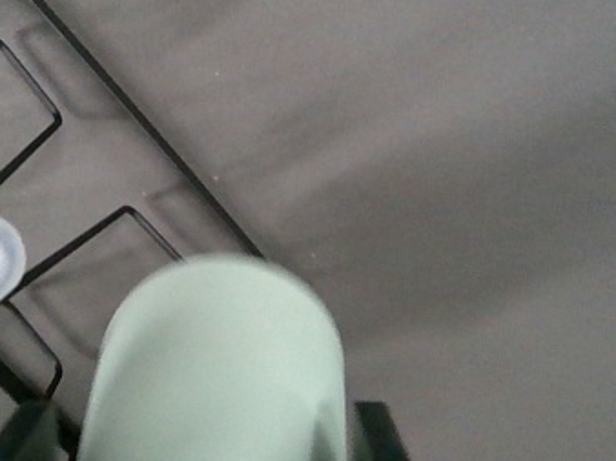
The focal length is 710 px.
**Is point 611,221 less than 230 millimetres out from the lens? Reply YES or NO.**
NO

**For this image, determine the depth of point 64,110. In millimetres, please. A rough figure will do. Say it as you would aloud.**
two hundred eighty-three millimetres

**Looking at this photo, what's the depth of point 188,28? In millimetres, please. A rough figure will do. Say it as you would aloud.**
two hundred seventy-eight millimetres

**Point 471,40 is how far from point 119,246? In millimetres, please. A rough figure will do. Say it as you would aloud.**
one hundred seventy-one millimetres

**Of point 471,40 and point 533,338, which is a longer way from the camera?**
point 533,338

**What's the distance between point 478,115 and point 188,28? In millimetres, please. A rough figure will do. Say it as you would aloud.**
one hundred twenty-five millimetres

